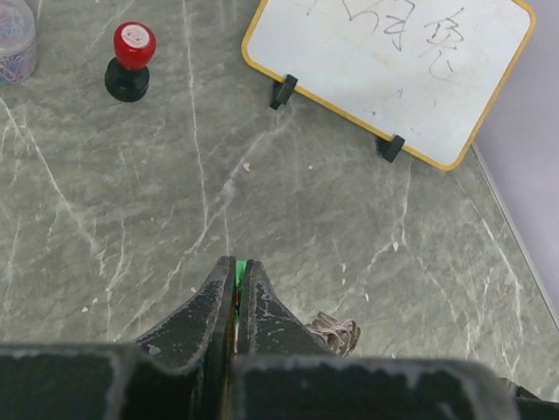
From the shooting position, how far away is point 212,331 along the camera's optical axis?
0.084 m

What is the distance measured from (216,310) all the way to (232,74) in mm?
440

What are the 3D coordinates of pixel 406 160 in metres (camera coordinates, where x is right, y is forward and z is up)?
(0.159, 0.569, 0.062)

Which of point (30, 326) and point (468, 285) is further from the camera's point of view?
point (468, 285)

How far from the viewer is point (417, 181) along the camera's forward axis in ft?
1.856

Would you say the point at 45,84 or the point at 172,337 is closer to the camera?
the point at 172,337

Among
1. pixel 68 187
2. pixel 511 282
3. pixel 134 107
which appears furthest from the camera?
pixel 511 282

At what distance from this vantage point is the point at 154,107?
0.446m

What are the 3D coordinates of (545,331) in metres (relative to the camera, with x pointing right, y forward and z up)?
(0.340, 0.578, -0.155)

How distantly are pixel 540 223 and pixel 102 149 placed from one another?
0.579 meters

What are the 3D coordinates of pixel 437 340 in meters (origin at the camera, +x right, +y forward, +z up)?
(0.175, 0.501, -0.145)

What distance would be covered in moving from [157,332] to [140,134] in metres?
0.376

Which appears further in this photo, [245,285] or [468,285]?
[468,285]

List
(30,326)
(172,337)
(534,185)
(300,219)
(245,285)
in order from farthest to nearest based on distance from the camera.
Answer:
1. (534,185)
2. (300,219)
3. (30,326)
4. (245,285)
5. (172,337)

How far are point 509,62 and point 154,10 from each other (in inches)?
16.32

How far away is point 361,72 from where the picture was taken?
0.506m

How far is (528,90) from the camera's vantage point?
60.4 centimetres

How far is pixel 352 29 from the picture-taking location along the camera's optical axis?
1.620ft

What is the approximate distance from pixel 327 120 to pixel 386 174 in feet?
0.319

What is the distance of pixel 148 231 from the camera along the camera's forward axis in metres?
0.404

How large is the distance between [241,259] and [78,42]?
0.874ft

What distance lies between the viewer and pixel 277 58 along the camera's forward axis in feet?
1.587

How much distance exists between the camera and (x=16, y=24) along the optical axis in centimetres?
36.1
